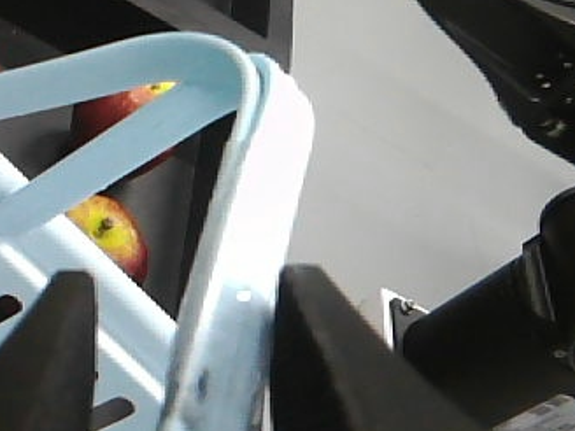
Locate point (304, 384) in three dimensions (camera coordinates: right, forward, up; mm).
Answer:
(2, 102, -19)

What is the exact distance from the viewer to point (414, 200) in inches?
87.04

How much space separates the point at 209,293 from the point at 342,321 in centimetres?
2.0

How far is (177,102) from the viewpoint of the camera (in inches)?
7.03

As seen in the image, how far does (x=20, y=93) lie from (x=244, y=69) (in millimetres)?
73

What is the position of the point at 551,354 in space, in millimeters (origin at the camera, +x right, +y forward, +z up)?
(132, 476, -69)

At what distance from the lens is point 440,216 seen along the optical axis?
2.229 meters

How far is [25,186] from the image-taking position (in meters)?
0.240

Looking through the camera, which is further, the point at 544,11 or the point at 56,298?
the point at 544,11

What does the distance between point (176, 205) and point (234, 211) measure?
0.507 meters

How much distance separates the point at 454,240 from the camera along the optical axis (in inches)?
86.34

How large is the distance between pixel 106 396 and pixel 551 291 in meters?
0.266

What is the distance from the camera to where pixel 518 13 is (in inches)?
14.25

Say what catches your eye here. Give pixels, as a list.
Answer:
- flat band handle (70,86)

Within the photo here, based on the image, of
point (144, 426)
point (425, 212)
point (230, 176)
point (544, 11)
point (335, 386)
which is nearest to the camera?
point (335, 386)

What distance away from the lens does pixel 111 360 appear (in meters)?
0.287

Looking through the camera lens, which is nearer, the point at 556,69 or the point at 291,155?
the point at 291,155

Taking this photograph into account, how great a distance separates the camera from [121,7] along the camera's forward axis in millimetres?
620
